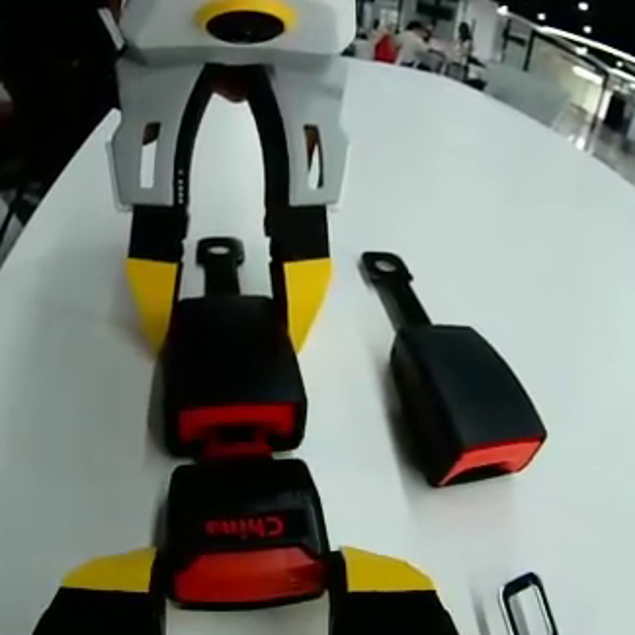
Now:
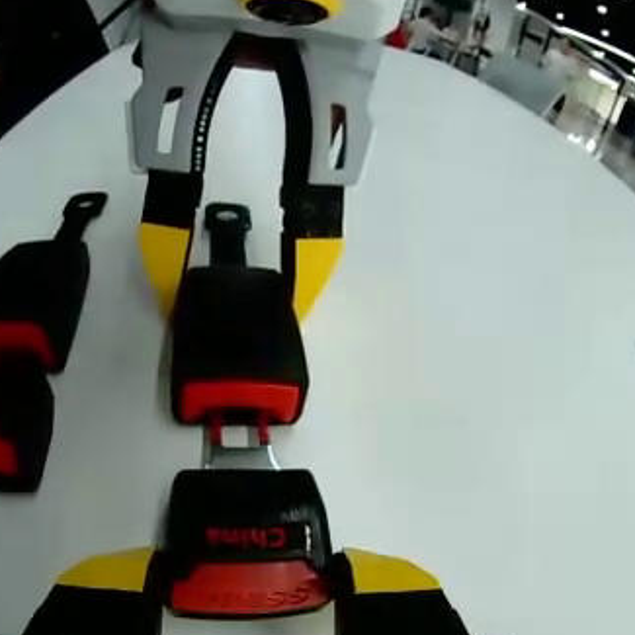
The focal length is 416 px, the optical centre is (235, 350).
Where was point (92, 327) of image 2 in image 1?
hidden
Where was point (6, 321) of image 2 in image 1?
[244, 399]
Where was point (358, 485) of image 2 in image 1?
[558, 508]
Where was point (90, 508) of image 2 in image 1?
hidden
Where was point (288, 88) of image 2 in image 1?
moved
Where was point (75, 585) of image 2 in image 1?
on the gripper
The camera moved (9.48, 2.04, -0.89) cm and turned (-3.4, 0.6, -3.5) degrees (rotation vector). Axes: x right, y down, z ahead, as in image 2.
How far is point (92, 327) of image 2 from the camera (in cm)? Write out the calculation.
Same point in image 1: hidden, so can't triangulate
Depth by eye ≈ 19.5 cm
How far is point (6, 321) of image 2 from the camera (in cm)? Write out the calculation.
Same point in image 1: (244, 399)
Lens distortion: too large to triangulate
Depth by eye ≈ 15.2 cm
